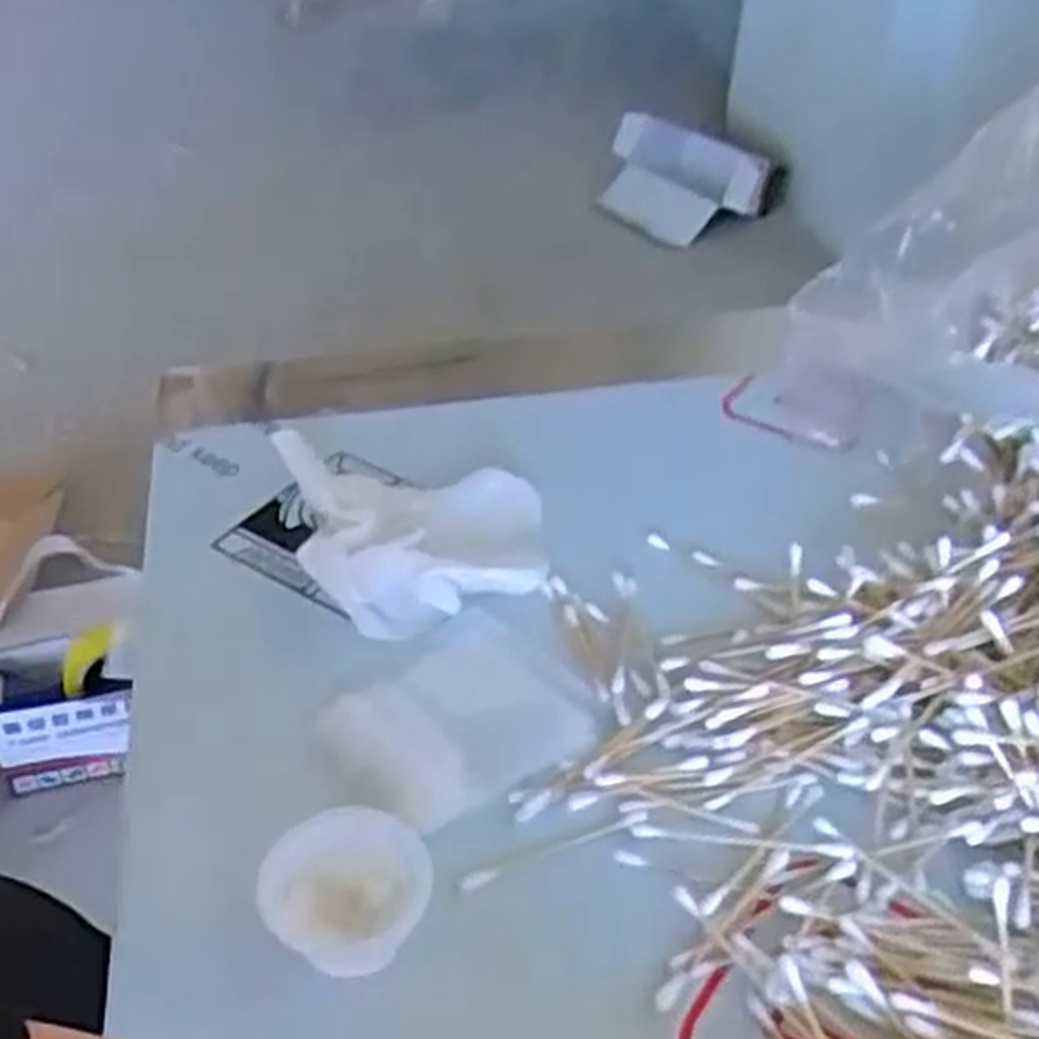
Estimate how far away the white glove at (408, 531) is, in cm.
54.6
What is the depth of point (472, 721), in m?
0.459
